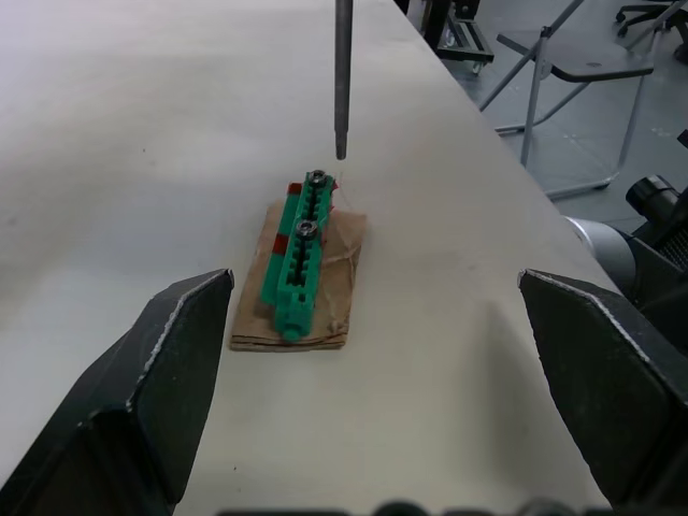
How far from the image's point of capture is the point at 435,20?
0.829 m

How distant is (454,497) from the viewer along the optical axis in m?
0.077

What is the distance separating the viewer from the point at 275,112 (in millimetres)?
167

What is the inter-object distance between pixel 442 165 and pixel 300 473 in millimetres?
110

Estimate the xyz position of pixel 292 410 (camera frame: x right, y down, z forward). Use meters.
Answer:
(-0.010, 0.031, 0.086)

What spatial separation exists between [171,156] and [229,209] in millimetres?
35

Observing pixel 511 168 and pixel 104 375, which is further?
pixel 511 168

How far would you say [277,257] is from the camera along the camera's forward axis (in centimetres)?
10.2

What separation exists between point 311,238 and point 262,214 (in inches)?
1.19

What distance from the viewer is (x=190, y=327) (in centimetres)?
8.1

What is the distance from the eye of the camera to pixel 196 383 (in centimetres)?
8.1

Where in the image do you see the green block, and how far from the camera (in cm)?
[301,259], 10.2 cm

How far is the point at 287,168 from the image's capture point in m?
0.142

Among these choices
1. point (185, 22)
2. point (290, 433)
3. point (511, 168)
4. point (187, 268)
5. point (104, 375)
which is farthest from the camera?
point (185, 22)

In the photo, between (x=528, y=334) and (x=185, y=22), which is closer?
(x=528, y=334)

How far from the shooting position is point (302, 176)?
0.139 meters

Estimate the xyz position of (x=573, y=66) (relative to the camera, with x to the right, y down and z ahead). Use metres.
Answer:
(0.554, -0.458, 1.007)

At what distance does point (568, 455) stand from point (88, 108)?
7.42 inches
